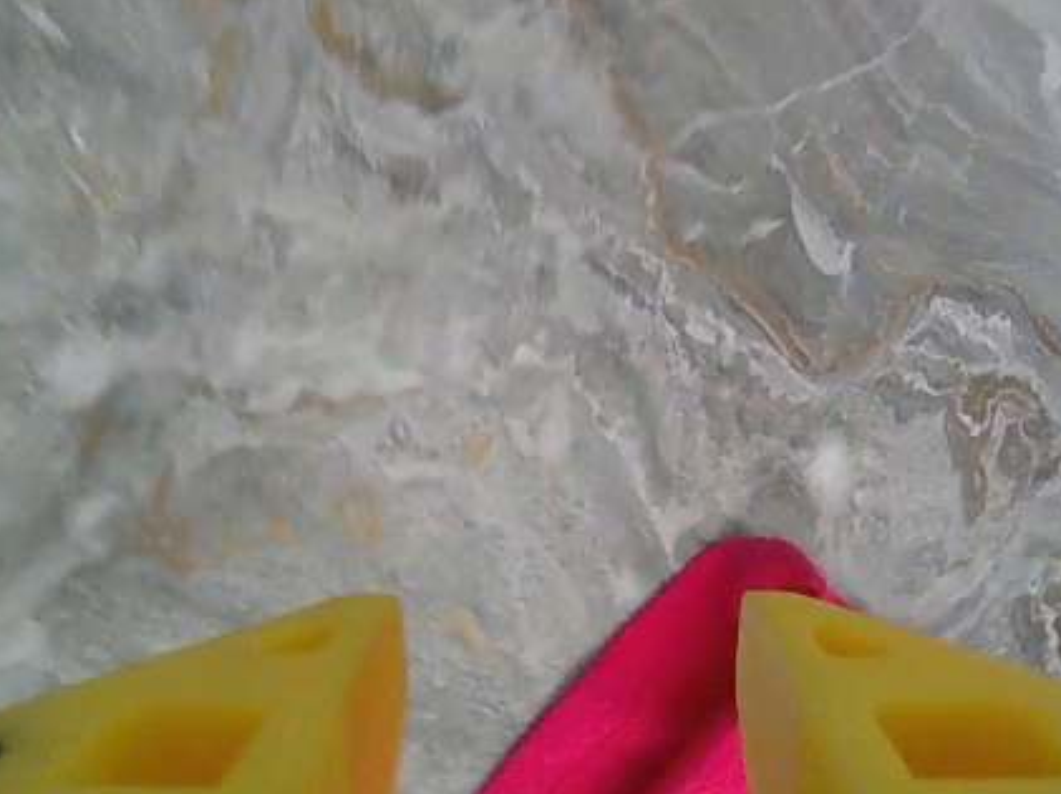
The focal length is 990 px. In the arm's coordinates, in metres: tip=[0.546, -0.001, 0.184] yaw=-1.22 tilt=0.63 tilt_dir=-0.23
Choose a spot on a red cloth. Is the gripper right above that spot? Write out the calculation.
Red cloth: pixel (626, 785)
Spot straight below the gripper: (329, 461)
Gap right in the picture ≈ 0.080 m
Gap up in the picture ≈ -0.091 m
Picture right, in the arm's axes = (cos(yaw), sin(yaw)) = (cos(-1.22), sin(-1.22)) = (0.344, -0.939)
Picture up, in the arm's axes = (-sin(yaw), cos(yaw)) = (0.939, 0.344)
Move = gap right · picture right + gap up · picture up = 0.080 · (0.344, -0.939) + (-0.091) · (0.939, 0.344) = (-0.058, -0.106) m
New position = tip + move = (0.546, -0.001) + (-0.058, -0.106) = (0.488, -0.107) m
Distance to move = √((-0.058)² + (-0.106)²) = 0.121 m
Lined up (within 0.02 m)? 0.121 ≥ 0.02, so no
